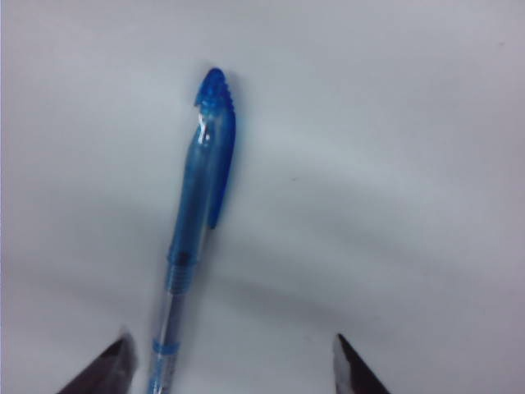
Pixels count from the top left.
Query: What left/right and up/down correction puts the pen located at 208,156 dead ahead of the jaws, in mm? No need to be exact. Count right and down as positive.
Result: -12, -27
Query: Estimate how far from the lens the pen located at 208,156 is. Use mm. No need to be exact.
Result: 127
